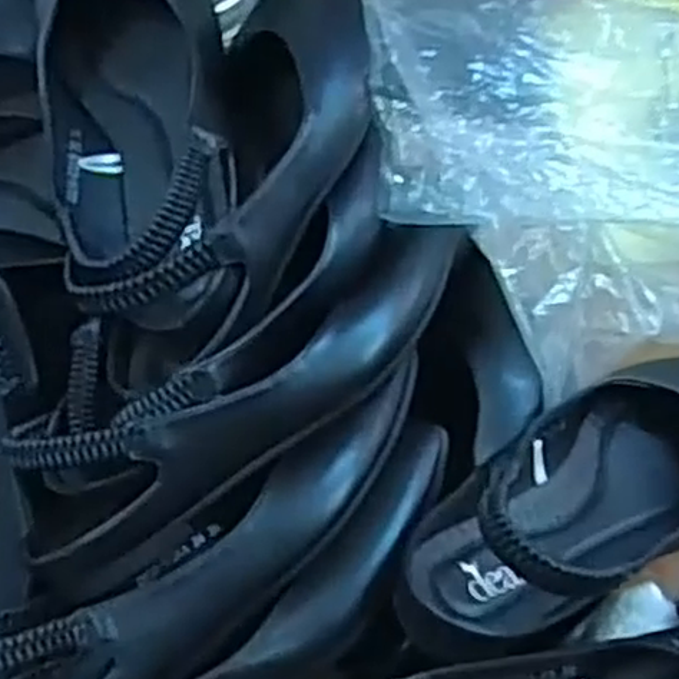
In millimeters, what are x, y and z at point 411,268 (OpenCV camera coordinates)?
(35, -32, 454)

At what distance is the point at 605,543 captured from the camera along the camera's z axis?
0.408 metres

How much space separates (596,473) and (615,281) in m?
0.094

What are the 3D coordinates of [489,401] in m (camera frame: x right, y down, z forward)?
(0.071, 0.030, 0.452)

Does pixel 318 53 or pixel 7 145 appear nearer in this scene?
pixel 318 53

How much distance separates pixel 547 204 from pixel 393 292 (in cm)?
8.1

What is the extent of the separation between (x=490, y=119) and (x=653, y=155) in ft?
0.245

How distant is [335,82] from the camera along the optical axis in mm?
440

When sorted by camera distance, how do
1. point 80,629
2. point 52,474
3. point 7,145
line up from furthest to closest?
point 7,145
point 52,474
point 80,629

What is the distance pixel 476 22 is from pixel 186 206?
0.172m

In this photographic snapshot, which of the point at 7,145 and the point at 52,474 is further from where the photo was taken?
the point at 7,145

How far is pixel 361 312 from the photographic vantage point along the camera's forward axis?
0.434m

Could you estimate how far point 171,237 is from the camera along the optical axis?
38.4 centimetres

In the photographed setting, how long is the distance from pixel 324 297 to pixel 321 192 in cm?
4.8

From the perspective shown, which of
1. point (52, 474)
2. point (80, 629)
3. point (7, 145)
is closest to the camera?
point (80, 629)

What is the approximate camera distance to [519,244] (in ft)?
1.479

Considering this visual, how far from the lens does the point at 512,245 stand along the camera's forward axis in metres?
0.452

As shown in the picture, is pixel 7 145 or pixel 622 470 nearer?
pixel 622 470

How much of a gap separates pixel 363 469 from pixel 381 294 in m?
0.080

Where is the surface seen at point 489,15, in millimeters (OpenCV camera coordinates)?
(71, -149, 461)

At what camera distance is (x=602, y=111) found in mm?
438

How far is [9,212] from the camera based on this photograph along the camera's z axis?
1.635 ft

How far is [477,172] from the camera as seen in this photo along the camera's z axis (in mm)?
448
